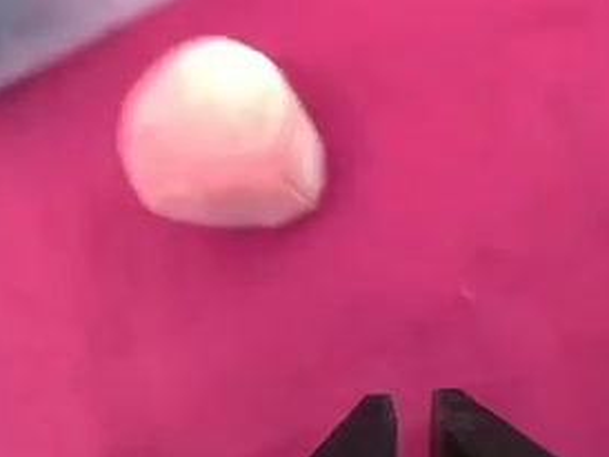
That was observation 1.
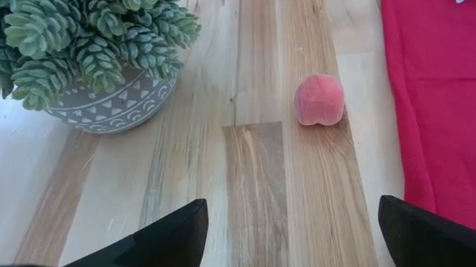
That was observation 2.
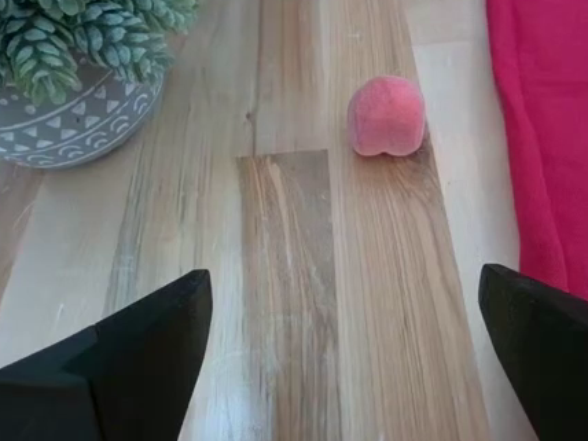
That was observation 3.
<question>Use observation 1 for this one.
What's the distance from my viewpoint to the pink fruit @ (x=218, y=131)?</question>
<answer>Somewhere near 11.0 cm.</answer>
